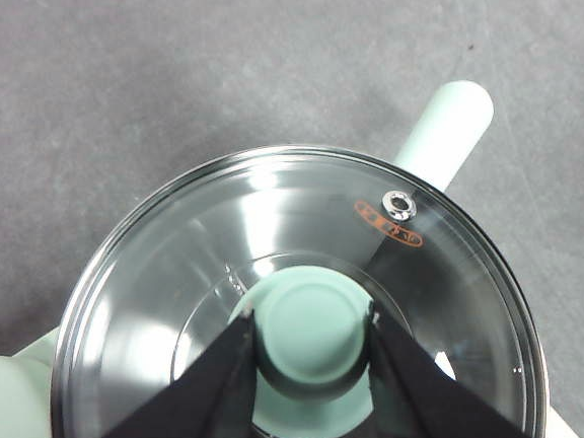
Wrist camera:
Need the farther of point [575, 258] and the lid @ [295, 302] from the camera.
point [575, 258]

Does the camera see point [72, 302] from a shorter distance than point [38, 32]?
yes

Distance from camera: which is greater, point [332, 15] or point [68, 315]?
point [332, 15]

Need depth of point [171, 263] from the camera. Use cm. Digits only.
17.2

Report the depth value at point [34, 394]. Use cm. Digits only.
20.6

